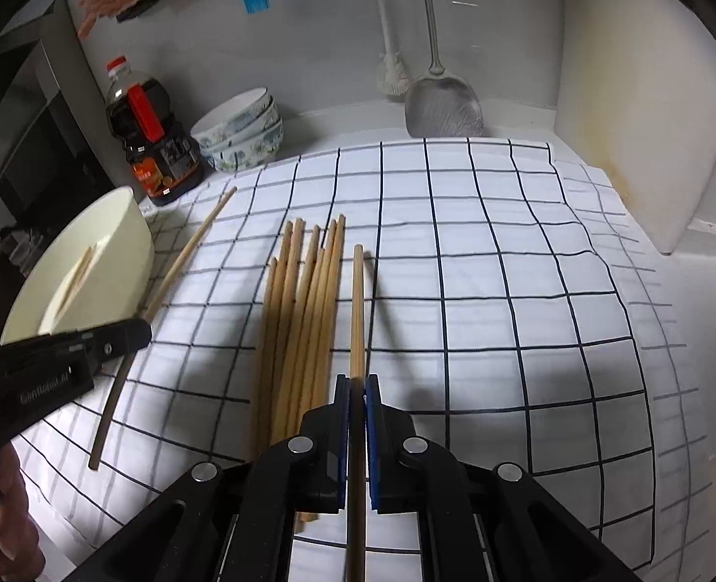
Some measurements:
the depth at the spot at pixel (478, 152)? 28.2 cm
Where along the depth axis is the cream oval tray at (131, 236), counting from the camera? 23.5 cm
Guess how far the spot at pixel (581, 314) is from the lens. 16.8 cm
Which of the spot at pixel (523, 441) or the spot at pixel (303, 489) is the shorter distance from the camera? the spot at pixel (303, 489)
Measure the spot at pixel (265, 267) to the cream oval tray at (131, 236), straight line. 14.8 cm
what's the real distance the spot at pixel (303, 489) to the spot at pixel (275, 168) 34.0 cm
